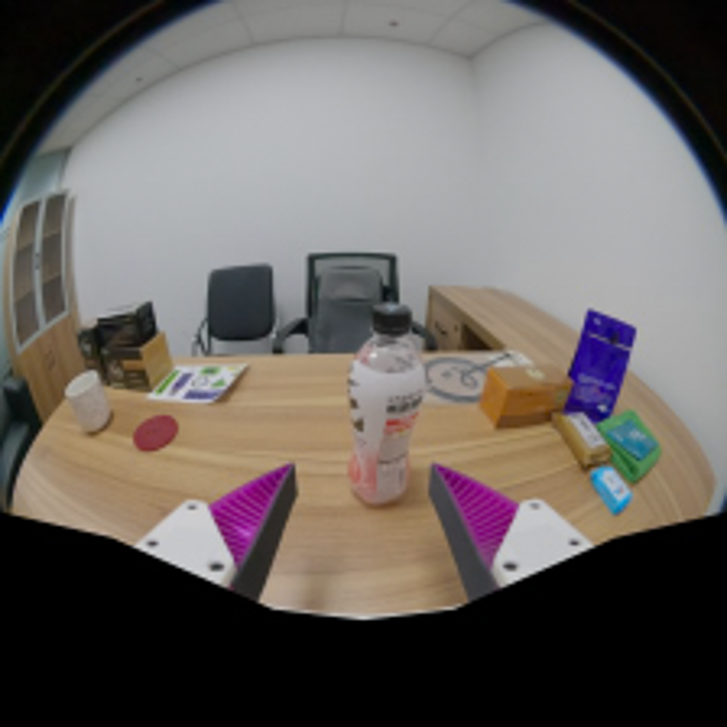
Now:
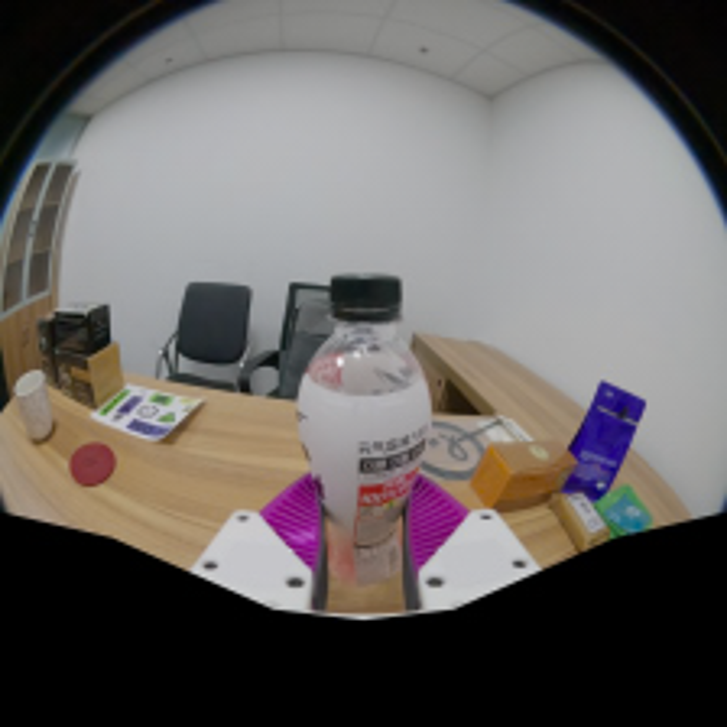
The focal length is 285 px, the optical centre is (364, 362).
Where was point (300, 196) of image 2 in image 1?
[302, 173]
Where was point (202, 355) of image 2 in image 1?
[234, 334]
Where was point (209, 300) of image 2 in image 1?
[233, 283]
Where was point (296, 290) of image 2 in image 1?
[314, 261]
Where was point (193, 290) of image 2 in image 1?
[216, 276]
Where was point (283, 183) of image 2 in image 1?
[284, 164]
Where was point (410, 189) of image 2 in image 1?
[407, 152]
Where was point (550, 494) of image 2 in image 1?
[550, 413]
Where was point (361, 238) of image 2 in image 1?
[368, 203]
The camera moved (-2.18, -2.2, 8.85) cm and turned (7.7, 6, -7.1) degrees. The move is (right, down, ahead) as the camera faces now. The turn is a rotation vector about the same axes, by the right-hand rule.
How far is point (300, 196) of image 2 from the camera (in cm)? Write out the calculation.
Same point in image 1: (302, 173)
Lens distortion: too large to triangulate
Depth ~ 132.4 cm
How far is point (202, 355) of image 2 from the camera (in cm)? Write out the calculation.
Same point in image 1: (234, 334)
Lens distortion: too large to triangulate
Depth ~ 120.7 cm
